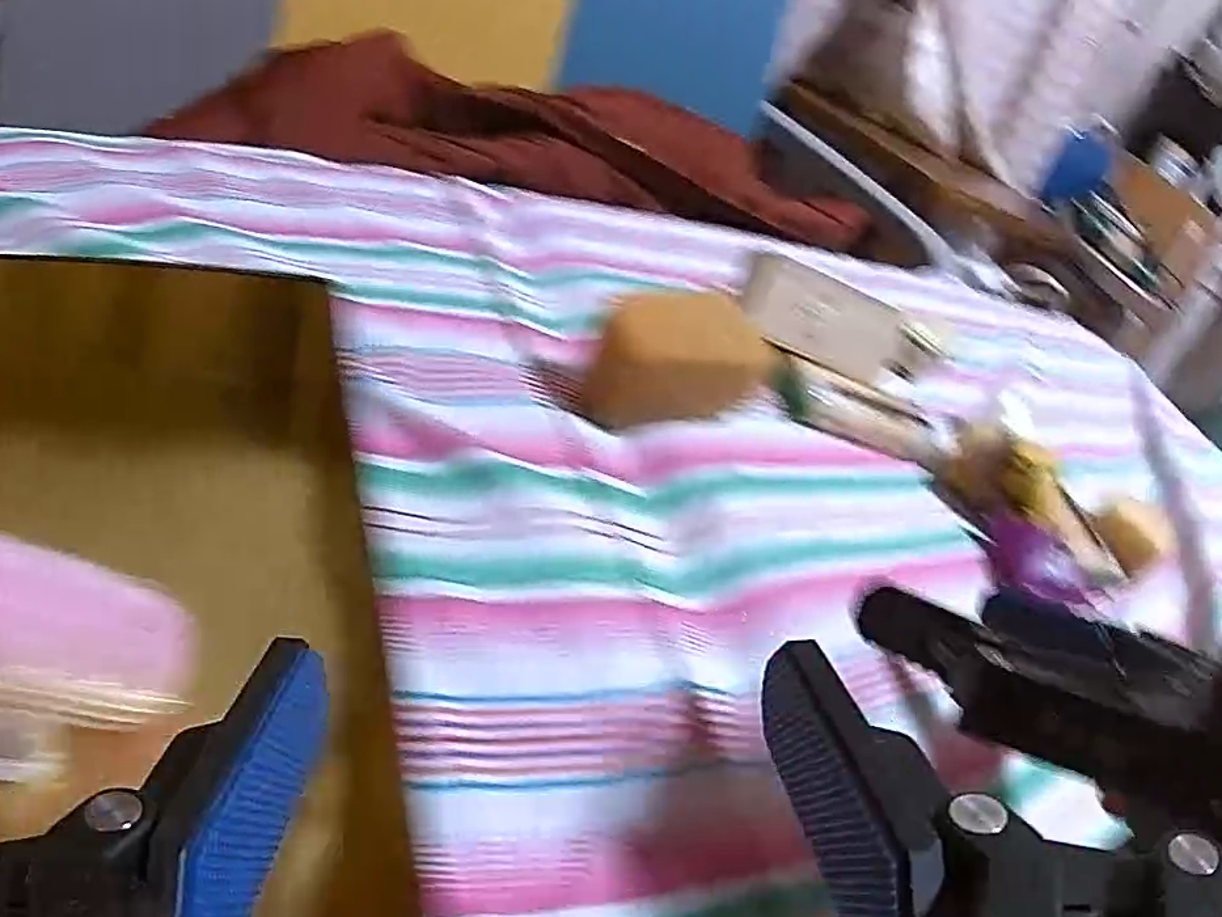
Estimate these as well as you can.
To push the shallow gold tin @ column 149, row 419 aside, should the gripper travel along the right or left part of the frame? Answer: left
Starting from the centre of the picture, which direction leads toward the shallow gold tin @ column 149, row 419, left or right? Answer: left
